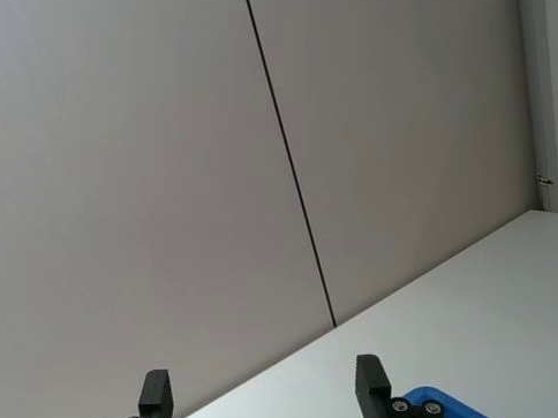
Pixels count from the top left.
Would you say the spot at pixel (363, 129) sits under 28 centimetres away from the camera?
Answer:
no
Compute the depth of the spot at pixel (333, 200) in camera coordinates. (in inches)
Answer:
23.0 inches
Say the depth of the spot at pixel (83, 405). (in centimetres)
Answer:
44.6 centimetres
